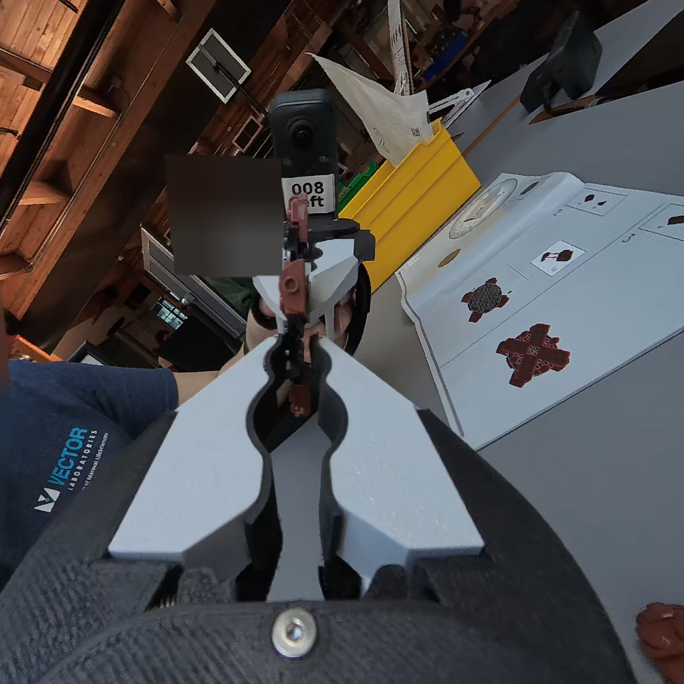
Relative to the camera, point 63,141 sits at a depth of 4.282 m.
The distance from the camera to point 153,31 is 4.269 m.
In camera coordinates, point 111,628 has a depth of 0.048 m.
Point 295,345 sits 0.137 m from the camera.
Seen from the camera, of point 400,544 and point 244,575 the further one is point 244,575.
Straight-line distance, point 295,345 to point 63,141: 5.778 m.
Judging by eye, point 481,391 is 0.255 m from the camera.
